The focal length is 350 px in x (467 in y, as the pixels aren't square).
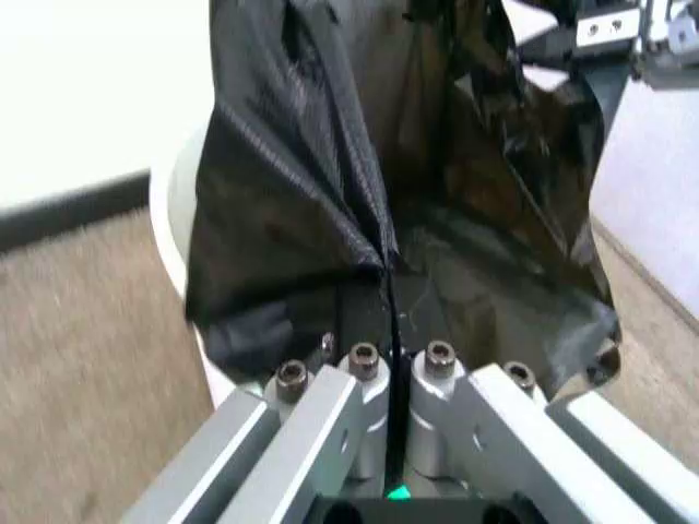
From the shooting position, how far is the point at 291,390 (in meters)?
0.084

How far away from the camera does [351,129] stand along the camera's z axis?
11.8 cm

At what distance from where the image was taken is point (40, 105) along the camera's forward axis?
419mm

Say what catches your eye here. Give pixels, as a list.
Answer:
- garbage bag [328, 195]

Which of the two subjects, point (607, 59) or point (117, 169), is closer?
point (607, 59)

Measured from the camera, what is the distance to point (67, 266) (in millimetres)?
495

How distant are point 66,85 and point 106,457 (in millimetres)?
337

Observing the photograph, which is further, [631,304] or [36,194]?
[631,304]

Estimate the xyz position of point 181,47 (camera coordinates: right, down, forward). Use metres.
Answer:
(-0.229, -0.225, 0.479)

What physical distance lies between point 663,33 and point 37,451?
60.1cm

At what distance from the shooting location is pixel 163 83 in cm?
49.1

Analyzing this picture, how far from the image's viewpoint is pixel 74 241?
516 millimetres

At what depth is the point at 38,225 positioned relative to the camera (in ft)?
1.606

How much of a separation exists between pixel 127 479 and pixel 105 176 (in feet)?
1.061

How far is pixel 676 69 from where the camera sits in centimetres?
18.7

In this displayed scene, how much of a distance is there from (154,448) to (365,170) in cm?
42.7

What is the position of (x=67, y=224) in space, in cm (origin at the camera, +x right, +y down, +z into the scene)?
(-41.3, -4.6, 51.1)

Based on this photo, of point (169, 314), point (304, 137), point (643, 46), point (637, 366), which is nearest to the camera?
point (304, 137)
